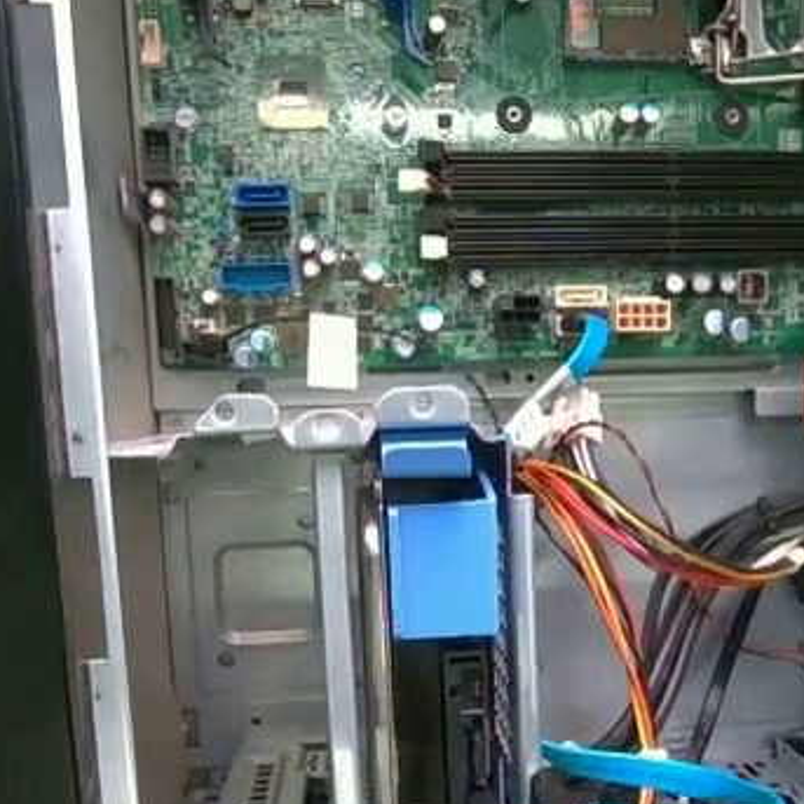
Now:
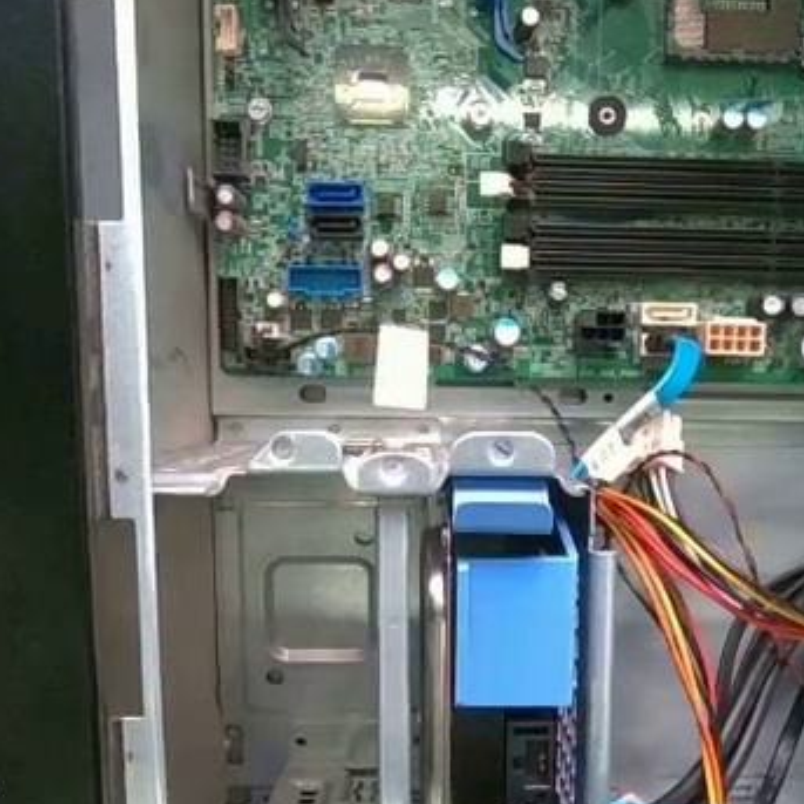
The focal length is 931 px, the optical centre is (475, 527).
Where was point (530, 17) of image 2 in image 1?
[438, 25]
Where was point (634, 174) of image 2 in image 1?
[541, 168]
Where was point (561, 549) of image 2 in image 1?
[481, 493]
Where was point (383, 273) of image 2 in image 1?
[311, 267]
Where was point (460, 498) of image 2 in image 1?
[387, 448]
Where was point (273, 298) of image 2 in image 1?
[207, 296]
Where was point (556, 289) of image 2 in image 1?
[475, 276]
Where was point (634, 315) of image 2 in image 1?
[548, 298]
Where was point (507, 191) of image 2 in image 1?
[424, 186]
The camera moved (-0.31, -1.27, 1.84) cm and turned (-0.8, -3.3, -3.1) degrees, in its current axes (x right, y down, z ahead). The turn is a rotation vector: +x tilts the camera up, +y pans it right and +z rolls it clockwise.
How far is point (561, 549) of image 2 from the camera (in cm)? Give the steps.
Same point in image 1: (481, 493)
Lens distortion: small
Corrected for the turn = (481, 493) rotated by (0.8, 3.3, 3.1) degrees = (537, 482)
Shift in y = 482 - 549 = -67 px
Pixels from centre = 482 - 527 = -45 px
Depth = (focal length · move down - pixels from centre · move ahead) / shift = (931 · (-1.27) - (-45) · 1.84) / (-67) = (-1182.37 - (-82.8)) / (-67) = -1099.57 / (-67) = 16.4 cm
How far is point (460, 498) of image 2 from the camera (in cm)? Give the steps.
Same point in image 1: (387, 448)
Lens distortion: small
Corrected for the turn = (387, 448) rotated by (0.8, 3.3, 3.1) degrees = (445, 432)
Shift in y = 432 - 498 = -66 px
Pixels from centre = 432 - 527 = -95 px
Depth = (focal length · move down - pixels from centre · move ahead) / shift = (931 · (-1.27) - (-95) · 1.84) / (-66) = (-1182.37 - (-174.8)) / (-66) = -1007.57 / (-66) = 15.3 cm
